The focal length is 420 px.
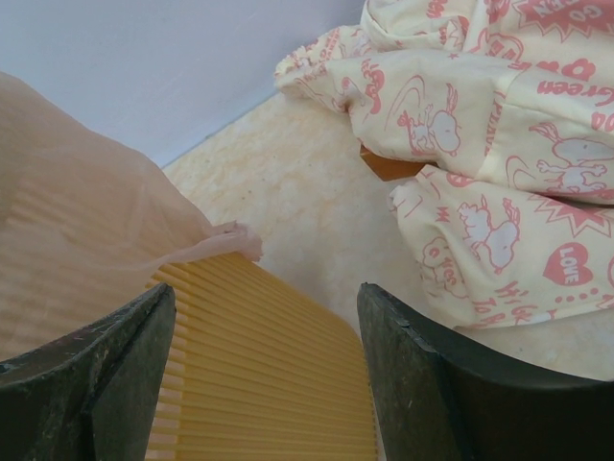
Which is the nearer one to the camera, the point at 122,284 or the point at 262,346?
the point at 122,284

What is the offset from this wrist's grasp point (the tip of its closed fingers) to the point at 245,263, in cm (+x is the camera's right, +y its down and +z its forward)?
(-2.1, -0.3, 8.6)

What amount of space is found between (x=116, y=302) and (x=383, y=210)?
285mm

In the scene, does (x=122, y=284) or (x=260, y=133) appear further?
(x=260, y=133)

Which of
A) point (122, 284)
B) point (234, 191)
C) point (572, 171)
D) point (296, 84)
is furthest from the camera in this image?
point (234, 191)

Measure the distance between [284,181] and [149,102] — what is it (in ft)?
0.92

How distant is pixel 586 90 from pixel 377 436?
250 mm

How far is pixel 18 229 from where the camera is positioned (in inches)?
4.77

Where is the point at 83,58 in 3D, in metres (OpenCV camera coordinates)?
(-0.302, -0.233, 0.539)

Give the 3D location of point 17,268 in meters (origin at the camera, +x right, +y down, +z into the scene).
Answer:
(-0.086, 0.011, 0.117)

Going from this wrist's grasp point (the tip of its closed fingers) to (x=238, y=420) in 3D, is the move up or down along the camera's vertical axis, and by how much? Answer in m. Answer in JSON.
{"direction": "down", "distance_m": 0.065}

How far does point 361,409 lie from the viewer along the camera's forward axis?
291 millimetres

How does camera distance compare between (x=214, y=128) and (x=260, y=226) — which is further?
(x=214, y=128)

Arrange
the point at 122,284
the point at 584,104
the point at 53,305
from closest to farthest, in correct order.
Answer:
1. the point at 53,305
2. the point at 122,284
3. the point at 584,104

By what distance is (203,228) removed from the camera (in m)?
0.21

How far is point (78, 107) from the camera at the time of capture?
1.989 ft

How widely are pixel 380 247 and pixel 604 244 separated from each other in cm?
17.0

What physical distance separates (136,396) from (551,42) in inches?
11.66

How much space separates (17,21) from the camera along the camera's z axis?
0.49 metres

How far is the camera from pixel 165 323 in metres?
0.13

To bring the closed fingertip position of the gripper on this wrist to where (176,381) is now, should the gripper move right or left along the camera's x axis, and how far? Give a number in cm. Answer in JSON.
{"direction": "left", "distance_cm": 3.8}

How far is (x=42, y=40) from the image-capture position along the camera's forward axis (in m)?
0.51

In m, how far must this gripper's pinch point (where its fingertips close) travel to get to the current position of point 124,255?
0.06

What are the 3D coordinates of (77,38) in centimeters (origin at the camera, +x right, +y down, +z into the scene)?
(-29.8, -24.9, 51.7)

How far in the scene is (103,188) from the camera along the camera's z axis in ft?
0.51

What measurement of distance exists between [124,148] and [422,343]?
0.539 feet

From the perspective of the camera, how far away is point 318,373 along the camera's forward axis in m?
0.26
